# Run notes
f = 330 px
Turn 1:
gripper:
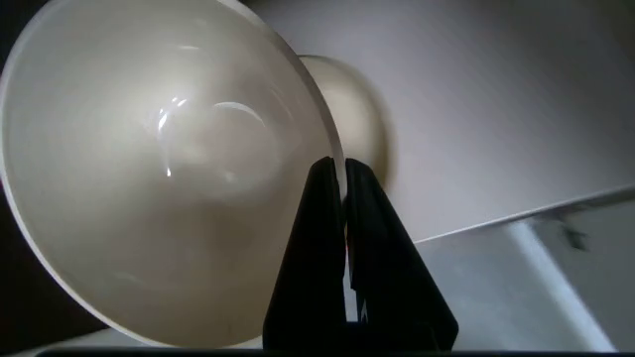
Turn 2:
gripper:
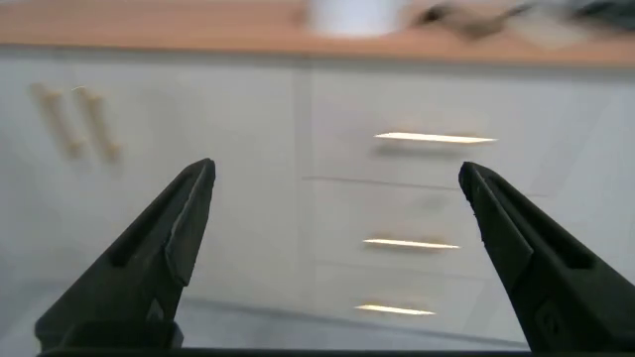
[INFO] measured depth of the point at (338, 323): 92.9 centimeters
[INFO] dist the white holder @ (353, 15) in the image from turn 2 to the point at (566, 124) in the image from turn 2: 38.8 centimeters
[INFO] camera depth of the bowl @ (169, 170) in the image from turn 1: 19.3 centimeters
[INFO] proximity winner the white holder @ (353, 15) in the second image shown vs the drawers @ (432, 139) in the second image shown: the white holder
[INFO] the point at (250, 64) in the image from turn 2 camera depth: 50.1 centimeters
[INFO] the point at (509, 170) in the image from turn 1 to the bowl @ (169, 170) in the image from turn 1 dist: 20.5 centimeters
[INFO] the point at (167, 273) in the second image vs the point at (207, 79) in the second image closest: the point at (167, 273) in the second image
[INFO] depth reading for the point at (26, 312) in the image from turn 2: 95.2 centimeters
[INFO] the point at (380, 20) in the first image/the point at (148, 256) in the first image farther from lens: the point at (380, 20) in the first image
